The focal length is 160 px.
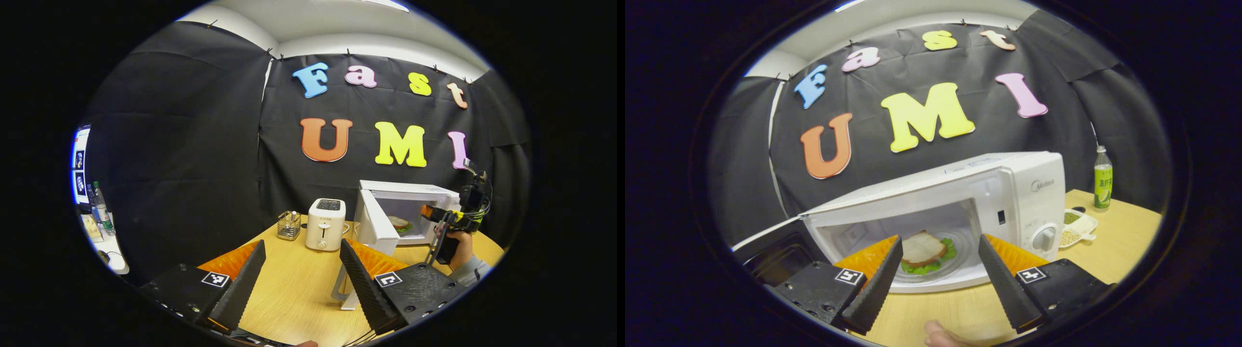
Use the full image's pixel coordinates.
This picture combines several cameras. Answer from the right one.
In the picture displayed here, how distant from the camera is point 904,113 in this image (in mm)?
586

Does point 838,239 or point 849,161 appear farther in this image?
point 849,161

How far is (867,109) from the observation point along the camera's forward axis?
0.580 m

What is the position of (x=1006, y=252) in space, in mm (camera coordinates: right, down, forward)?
(58, 70, 100)

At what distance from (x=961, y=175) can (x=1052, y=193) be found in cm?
12.2

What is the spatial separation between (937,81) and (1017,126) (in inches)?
16.58

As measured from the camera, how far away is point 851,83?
55.1 centimetres

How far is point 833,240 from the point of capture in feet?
0.715

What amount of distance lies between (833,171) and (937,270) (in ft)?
2.002

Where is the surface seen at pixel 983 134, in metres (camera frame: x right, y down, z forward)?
(0.190, -0.189, 0.572)

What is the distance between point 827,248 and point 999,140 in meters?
0.659

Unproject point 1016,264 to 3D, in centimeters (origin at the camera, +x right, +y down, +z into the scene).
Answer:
(5.6, 7.0, 7.9)

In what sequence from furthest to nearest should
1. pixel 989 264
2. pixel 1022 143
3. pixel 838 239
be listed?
pixel 1022 143
pixel 838 239
pixel 989 264

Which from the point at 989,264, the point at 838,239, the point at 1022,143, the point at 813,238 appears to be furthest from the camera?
the point at 1022,143

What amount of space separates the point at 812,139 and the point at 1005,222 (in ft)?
2.757

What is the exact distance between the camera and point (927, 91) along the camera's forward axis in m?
0.579

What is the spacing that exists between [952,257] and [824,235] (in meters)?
0.263

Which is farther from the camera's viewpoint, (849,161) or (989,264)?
(849,161)

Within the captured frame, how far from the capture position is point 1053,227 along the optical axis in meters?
0.154

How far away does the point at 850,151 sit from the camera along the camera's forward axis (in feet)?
1.914

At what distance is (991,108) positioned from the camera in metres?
0.561

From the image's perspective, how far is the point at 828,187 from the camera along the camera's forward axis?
57.9cm

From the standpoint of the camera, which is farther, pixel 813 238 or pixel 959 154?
pixel 959 154
